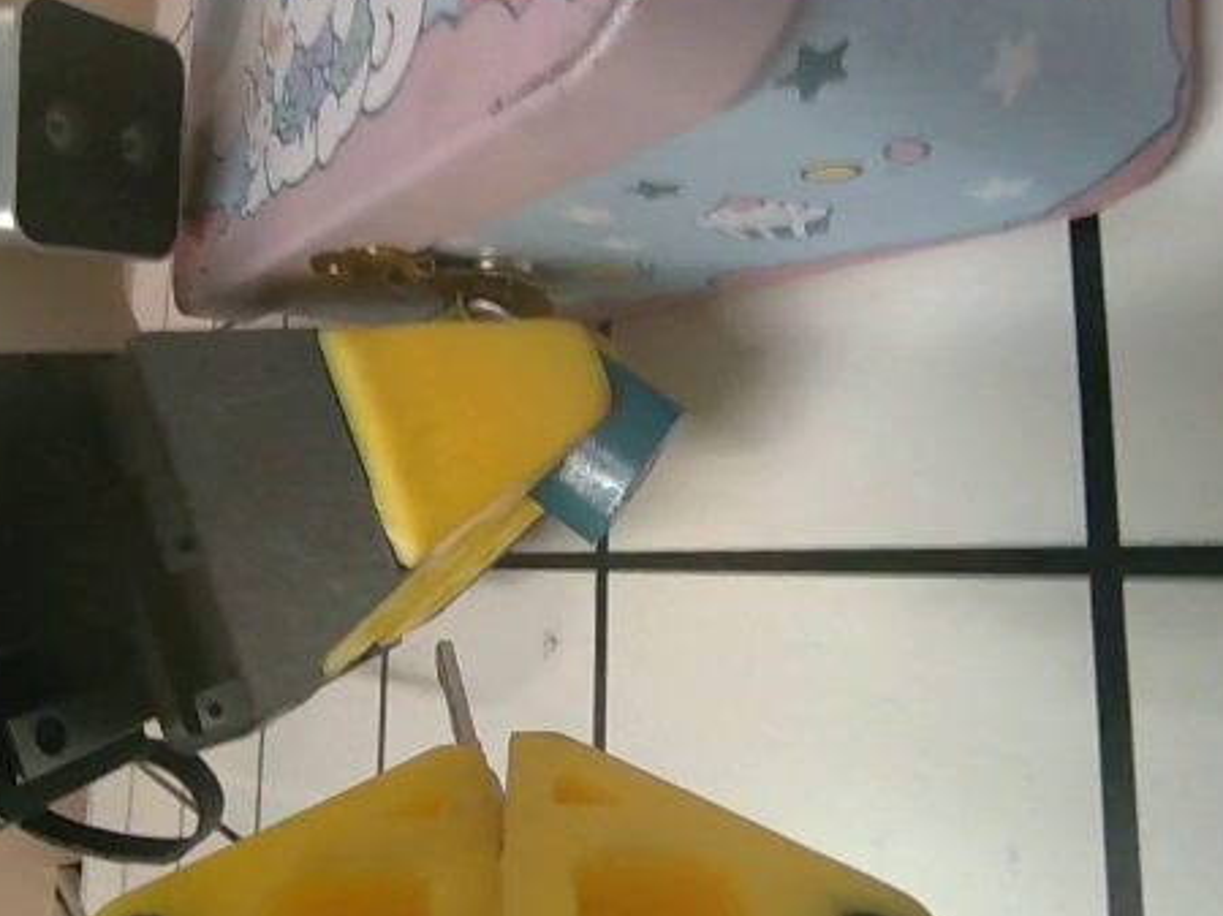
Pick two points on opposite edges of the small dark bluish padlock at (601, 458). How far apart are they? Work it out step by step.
Actual size ≈ 2.5 cm
Edge pixels: (565, 522), (646, 381)
Size in the image = √((646 - 565)² + (522 - 381)²) = 163 px
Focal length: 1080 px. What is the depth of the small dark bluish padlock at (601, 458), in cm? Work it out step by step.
Depth = focal length · actual size / size in the image = 1080 · 2.5 / 163 = 16.6 cm
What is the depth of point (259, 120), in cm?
17.6
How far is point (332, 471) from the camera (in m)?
0.148
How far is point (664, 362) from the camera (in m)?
0.199
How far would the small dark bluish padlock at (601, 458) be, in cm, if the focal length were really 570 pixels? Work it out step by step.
Depth = focal length · actual size / size in the image = 570 · 2.5 / 163 = 8.7 cm
